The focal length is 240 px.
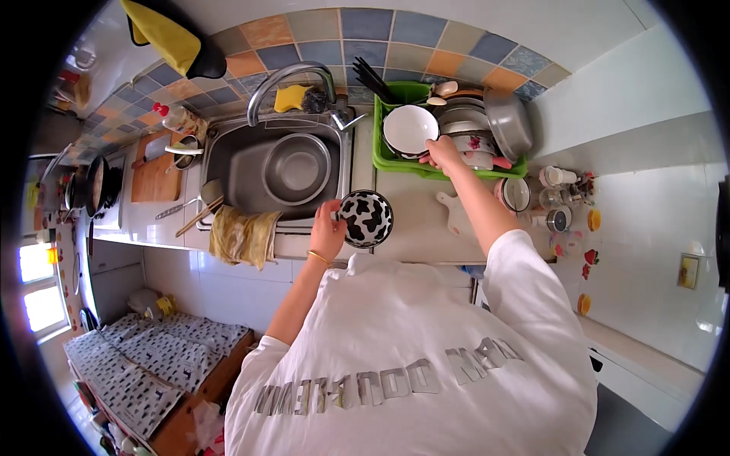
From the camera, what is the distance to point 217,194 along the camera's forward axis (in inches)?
25.53

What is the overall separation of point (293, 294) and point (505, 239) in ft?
1.222

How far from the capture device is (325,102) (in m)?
0.519

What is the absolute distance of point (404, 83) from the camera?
1.681ft

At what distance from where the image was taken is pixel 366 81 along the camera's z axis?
0.422 meters

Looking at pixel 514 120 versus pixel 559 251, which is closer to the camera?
pixel 514 120

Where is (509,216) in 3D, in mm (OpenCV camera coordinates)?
(234, -31, 367)

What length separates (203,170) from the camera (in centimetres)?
63.2

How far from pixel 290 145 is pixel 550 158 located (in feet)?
2.991

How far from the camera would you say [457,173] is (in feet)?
1.342

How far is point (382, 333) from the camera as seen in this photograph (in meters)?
0.253

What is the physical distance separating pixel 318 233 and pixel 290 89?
16.19 inches

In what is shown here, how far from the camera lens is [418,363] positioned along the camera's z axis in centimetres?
20.9

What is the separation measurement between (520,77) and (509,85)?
4.3 cm

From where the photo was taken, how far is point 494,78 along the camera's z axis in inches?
17.04

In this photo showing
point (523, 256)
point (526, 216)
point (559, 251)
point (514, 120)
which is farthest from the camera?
point (526, 216)

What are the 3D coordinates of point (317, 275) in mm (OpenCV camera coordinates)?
(-110, 77, 423)

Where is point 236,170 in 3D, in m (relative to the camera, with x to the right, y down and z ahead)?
(-0.560, -0.252, 0.786)

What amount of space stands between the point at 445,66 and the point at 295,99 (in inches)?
15.41

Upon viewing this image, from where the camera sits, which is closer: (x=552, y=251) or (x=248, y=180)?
(x=552, y=251)

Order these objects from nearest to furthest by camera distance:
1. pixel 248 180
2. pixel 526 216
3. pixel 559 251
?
pixel 559 251 < pixel 526 216 < pixel 248 180

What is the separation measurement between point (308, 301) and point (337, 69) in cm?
53.2
